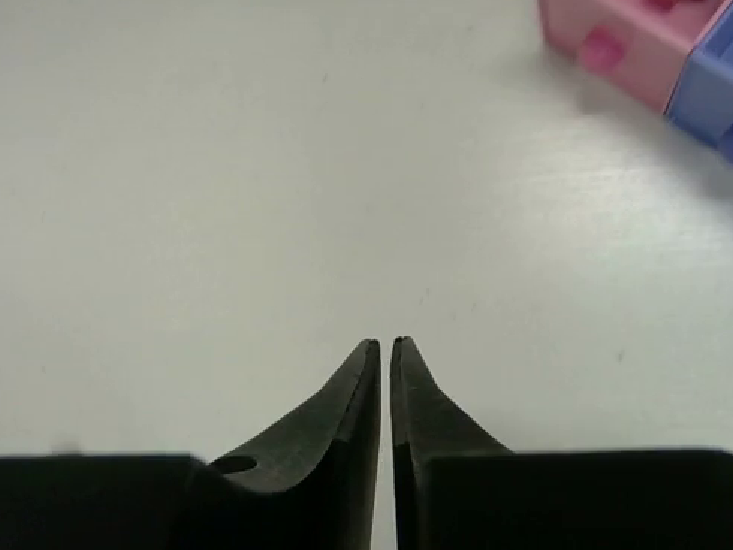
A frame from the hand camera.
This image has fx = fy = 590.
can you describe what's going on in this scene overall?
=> this is a close-up view from a gripper looking at a pale, mostly bare surface with a few small dark specks. two dark tapered fingers come up from the bottom edge, nearly touching at their tips. in the top right corner, a pink box-like container with a round knob sits next to a blue one, both partly cut off.
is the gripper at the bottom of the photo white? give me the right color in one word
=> black
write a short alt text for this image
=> a gripper's two pointed fingers hover over a mostly empty pale surface, with colorful containers at the corner.
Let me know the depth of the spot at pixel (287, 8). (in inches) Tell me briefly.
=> Roughly 14.0 inches.
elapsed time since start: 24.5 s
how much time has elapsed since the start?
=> 24.5 seconds have elapsed since the start.
